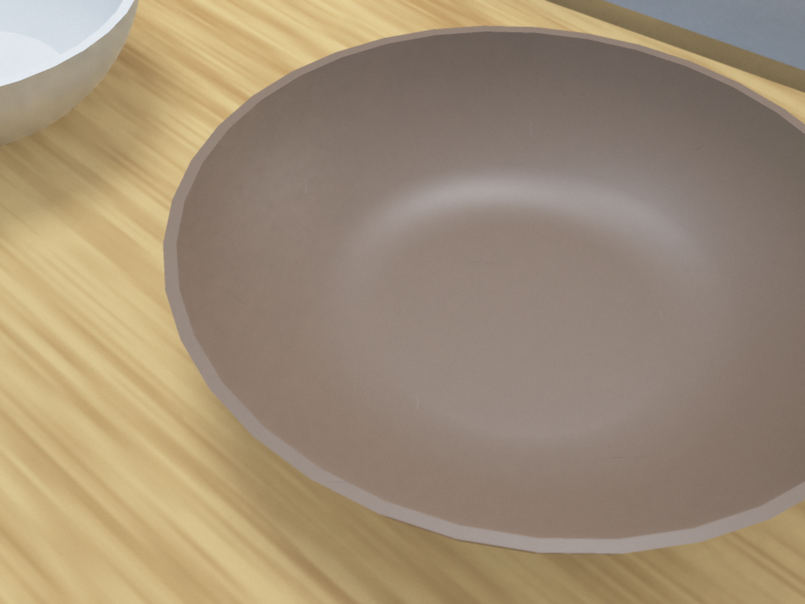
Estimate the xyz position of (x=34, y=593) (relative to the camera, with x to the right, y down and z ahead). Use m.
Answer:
(-0.076, 0.060, 0.227)

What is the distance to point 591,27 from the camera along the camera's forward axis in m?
0.381

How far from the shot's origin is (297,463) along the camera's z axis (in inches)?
8.21

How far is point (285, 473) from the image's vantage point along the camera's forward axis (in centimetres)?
25.0

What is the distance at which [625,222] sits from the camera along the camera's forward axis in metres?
0.305

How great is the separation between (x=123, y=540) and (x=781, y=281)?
0.170 metres

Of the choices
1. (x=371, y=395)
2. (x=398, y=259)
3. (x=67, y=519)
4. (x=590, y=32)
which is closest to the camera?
(x=67, y=519)

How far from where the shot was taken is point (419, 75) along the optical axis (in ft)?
1.023

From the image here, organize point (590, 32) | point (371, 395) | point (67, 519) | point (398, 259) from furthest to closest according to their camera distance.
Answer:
point (590, 32) > point (398, 259) > point (371, 395) > point (67, 519)

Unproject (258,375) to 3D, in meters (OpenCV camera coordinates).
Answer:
(-0.032, 0.016, 0.244)

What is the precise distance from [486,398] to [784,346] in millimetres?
73

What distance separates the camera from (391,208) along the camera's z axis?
0.304 meters

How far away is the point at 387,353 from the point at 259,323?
33 mm

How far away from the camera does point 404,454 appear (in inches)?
9.66

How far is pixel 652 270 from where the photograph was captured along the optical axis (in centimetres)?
29.4

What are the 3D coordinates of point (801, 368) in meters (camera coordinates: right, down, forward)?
(0.093, 0.015, 0.256)

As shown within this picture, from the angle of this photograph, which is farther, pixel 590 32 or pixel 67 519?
pixel 590 32

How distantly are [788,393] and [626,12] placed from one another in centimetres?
17.4

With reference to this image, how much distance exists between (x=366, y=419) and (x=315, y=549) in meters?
0.033

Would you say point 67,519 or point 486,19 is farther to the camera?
point 486,19

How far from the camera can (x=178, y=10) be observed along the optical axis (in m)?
0.380

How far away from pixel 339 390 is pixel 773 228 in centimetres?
12.1

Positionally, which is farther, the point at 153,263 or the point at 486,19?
the point at 486,19
